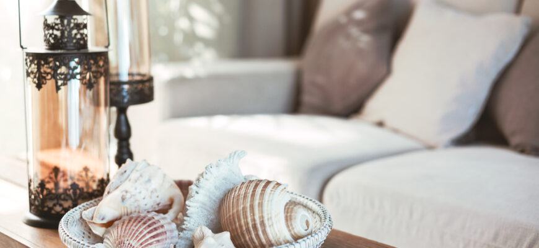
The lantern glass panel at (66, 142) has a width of 117 mm.
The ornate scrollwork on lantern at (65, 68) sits 1174 mm from the camera.
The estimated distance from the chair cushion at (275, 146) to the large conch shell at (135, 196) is 638 mm.
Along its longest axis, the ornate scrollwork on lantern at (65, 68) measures 119 mm.
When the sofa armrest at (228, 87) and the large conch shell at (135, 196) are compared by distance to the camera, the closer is the large conch shell.
